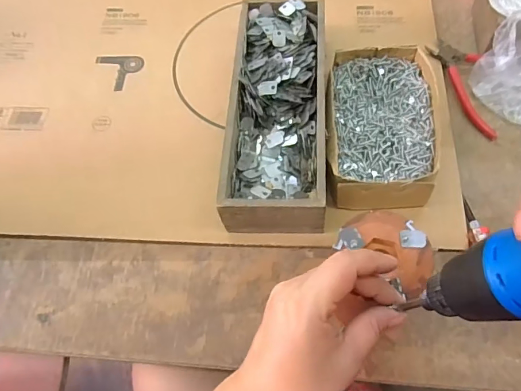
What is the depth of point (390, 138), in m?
0.436
